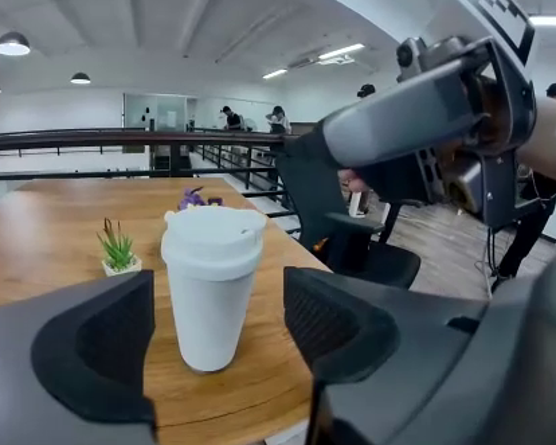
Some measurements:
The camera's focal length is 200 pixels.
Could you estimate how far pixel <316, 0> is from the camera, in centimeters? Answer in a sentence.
The camera sees pixel <316, 0> at a depth of 105cm.
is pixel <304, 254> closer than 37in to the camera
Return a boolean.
true
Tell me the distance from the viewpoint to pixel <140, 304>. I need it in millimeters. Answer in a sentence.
The camera sees pixel <140, 304> at a depth of 69mm.
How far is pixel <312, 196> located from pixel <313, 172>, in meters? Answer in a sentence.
Pixel <313, 172> lies at a distance from pixel <312, 196> of about 0.15m.
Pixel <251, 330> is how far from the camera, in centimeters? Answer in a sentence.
Pixel <251, 330> has a depth from the camera of 29cm.
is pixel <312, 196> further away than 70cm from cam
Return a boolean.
true
